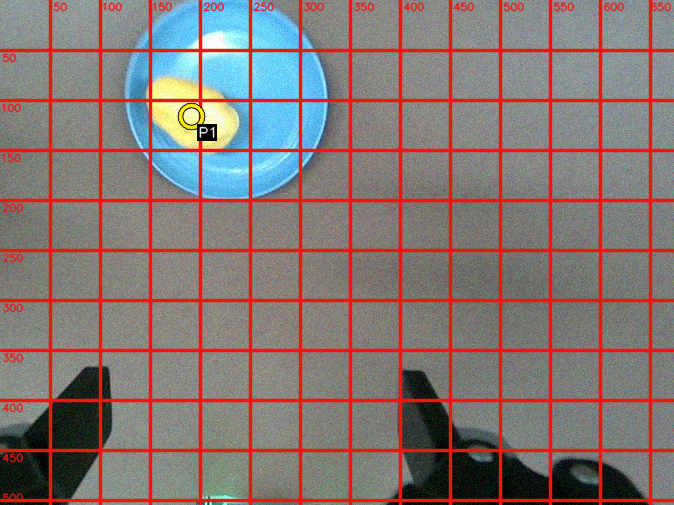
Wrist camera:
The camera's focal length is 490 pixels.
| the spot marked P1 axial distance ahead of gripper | 0.302 metres. |
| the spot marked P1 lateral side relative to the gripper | Left. |
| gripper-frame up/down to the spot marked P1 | Up by 0.105 metres. |
